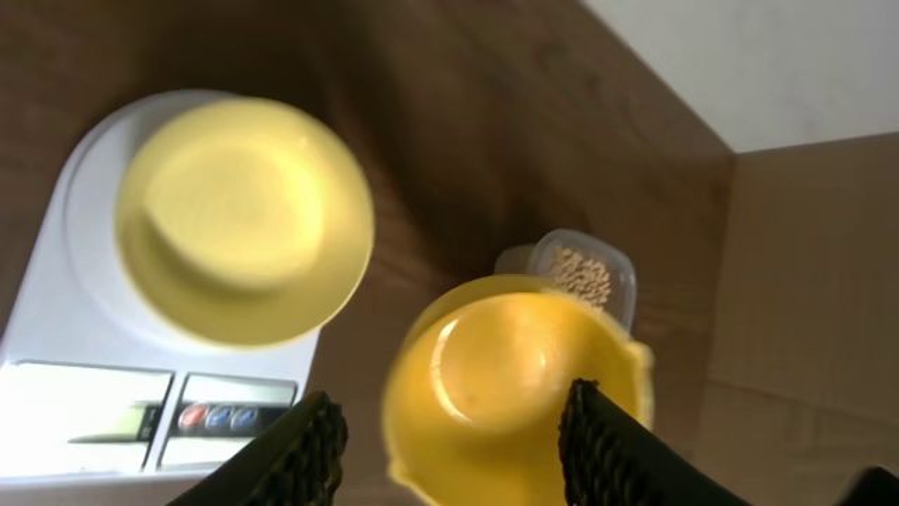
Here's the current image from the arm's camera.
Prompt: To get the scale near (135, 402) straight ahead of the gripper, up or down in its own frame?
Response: down

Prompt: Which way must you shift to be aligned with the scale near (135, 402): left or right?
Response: left

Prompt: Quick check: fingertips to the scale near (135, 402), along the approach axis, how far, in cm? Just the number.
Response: 11.2

